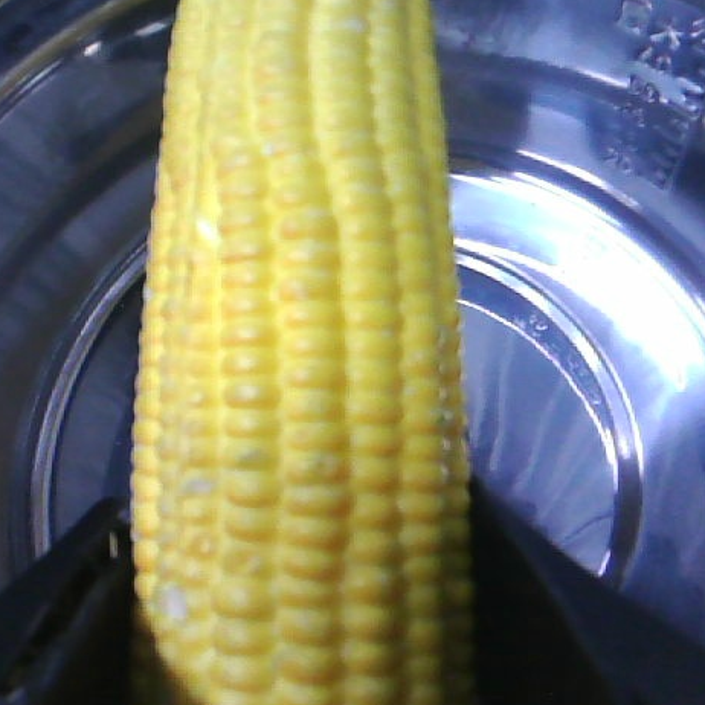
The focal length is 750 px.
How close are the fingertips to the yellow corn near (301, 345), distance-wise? 4.2 cm
